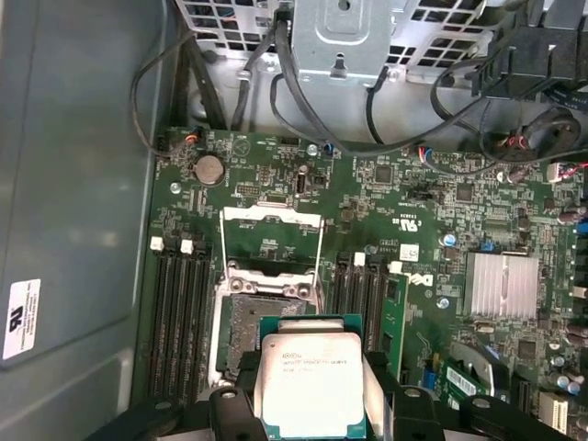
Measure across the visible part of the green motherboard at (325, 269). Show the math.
True size ≈ 30.1 cm
Edge pixels: (144, 265), (572, 275)
Size in the image = √((572 - 144)² + (275 - 265)²) = 428 px
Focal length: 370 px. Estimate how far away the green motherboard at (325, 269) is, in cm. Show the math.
Depth = focal length · true size / size in the image = 370 · 30.1 / 428 = 26.0 cm
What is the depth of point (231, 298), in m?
0.254
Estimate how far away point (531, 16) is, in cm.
18.5
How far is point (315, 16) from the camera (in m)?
0.180
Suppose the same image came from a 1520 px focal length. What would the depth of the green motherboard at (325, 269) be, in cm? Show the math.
Depth = focal length · true size / size in the image = 1520 · 30.1 / 428 = 106.9 cm
